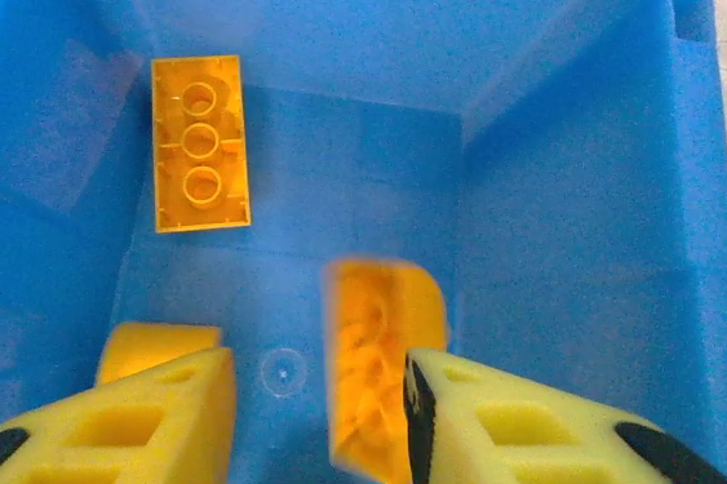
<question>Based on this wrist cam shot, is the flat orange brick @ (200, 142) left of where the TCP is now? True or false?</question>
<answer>True</answer>
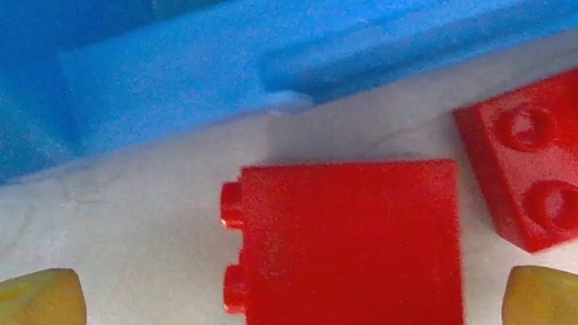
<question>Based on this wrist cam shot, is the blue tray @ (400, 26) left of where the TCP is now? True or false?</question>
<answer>False</answer>
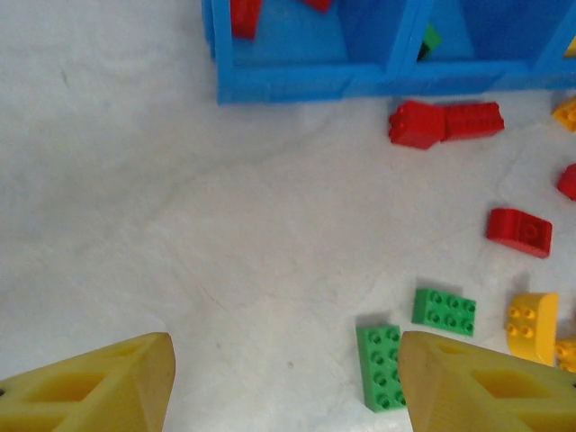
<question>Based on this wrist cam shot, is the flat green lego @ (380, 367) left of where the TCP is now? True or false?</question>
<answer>False</answer>
